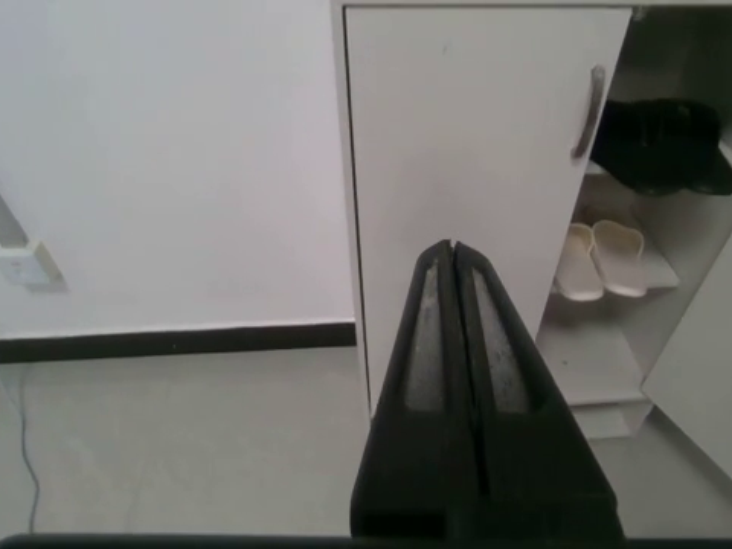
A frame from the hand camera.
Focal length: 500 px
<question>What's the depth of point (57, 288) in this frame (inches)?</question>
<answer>36.8 inches from the camera.</answer>
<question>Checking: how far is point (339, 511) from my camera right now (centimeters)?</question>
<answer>Approximately 81.6 centimeters.</answer>
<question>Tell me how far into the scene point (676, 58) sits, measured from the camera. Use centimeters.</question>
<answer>The camera is 67.1 centimeters from point (676, 58).</answer>
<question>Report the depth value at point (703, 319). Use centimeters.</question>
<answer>I'd estimate 63.8 centimeters.</answer>
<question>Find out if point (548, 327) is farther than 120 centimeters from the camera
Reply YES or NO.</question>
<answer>NO</answer>
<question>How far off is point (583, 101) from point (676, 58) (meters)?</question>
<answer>Somewhere around 0.369 meters.</answer>
